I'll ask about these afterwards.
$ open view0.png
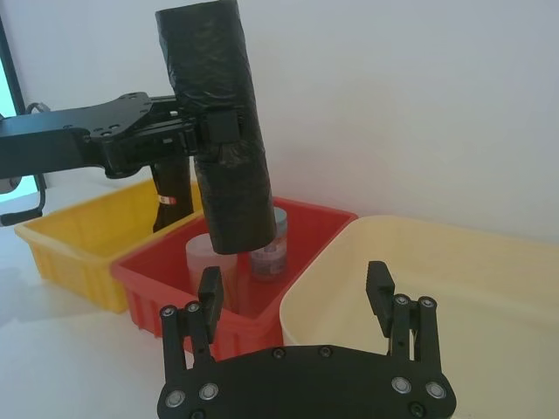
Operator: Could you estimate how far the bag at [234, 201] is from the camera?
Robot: 22.6 centimeters
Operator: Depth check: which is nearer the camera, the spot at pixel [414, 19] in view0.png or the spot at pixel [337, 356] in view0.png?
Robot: the spot at pixel [337, 356] in view0.png
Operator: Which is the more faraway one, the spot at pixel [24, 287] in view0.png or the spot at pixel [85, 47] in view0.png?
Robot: the spot at pixel [85, 47] in view0.png
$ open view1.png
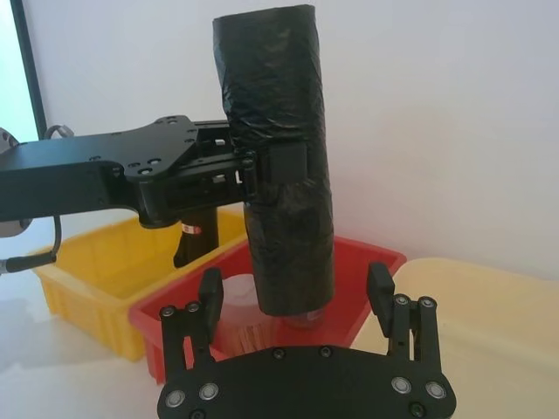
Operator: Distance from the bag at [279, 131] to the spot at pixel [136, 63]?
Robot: 52.2 centimeters
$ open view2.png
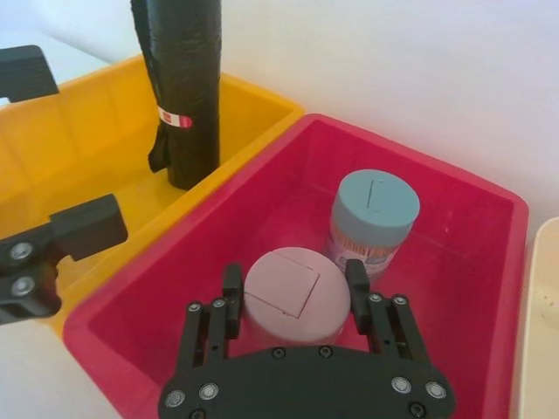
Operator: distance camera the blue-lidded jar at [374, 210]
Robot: 19.4 centimeters
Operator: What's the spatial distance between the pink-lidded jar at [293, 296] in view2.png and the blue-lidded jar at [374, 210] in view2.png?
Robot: 7.2 centimeters
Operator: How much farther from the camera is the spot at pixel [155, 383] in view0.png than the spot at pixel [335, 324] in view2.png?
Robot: 13.8 centimeters
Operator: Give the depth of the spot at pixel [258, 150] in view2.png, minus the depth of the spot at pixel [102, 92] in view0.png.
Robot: -40.5 centimeters
